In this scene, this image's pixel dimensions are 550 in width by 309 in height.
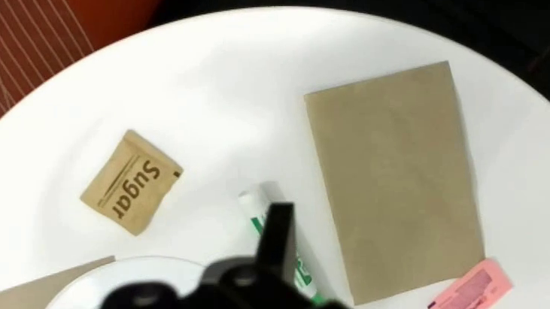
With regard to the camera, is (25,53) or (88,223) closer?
(88,223)

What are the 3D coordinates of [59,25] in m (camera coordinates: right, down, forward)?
(-0.226, -0.137, 0.619)

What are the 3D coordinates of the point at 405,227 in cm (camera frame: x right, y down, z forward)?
(9.9, 5.5, 40.8)

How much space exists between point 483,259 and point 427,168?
8.6cm

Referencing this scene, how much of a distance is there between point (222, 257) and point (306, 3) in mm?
761

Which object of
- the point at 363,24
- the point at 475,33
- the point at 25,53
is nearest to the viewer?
the point at 363,24

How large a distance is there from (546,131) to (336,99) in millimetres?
158

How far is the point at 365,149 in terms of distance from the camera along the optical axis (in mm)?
399

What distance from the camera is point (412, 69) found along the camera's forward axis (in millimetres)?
385

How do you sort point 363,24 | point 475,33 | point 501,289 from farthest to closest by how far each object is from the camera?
1. point 475,33
2. point 501,289
3. point 363,24

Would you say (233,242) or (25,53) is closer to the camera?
(233,242)

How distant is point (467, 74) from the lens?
38.4cm

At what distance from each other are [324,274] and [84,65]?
22.7 cm

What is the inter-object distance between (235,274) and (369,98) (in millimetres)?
292

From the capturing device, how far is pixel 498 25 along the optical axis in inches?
41.90

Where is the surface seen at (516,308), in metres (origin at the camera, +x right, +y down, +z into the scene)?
(0.190, 0.122, 0.416)

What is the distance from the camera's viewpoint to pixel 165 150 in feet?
1.34

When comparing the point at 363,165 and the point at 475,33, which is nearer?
the point at 363,165

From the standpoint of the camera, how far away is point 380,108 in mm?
392

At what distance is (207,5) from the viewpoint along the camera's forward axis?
43.00 inches

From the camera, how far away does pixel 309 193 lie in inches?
16.14

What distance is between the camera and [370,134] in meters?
0.40

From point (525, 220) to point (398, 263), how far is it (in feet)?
0.34
